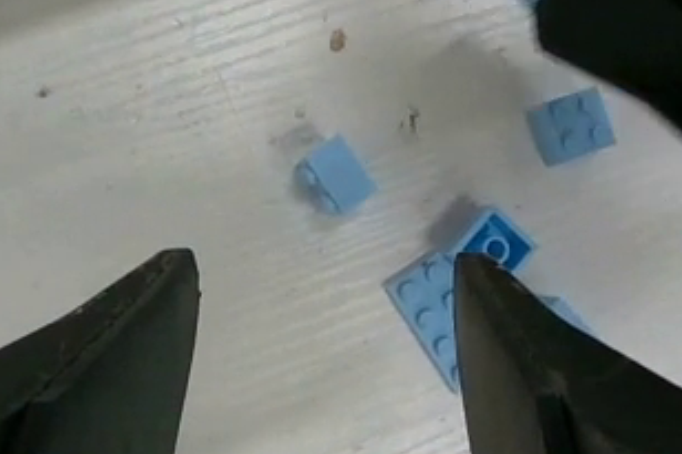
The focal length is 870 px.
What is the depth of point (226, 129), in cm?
20.6
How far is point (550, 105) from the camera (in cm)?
21.6
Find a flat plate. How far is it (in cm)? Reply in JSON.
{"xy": [437, 304], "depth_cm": 21.0}
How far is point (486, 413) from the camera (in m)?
0.118
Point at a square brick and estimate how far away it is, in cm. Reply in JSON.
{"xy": [572, 127], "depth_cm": 21.7}
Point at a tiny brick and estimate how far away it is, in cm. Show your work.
Position in the image: (335, 169)
Edges: (310, 153), (357, 206)
Span in the image = sqrt((357 - 310)**2 + (206 - 153)**2) = 71 px
Actual span ~ 1.6 cm
Distance = focal length * actual span / span in the image = 870 * 1.6 / 71 = 19.6 cm
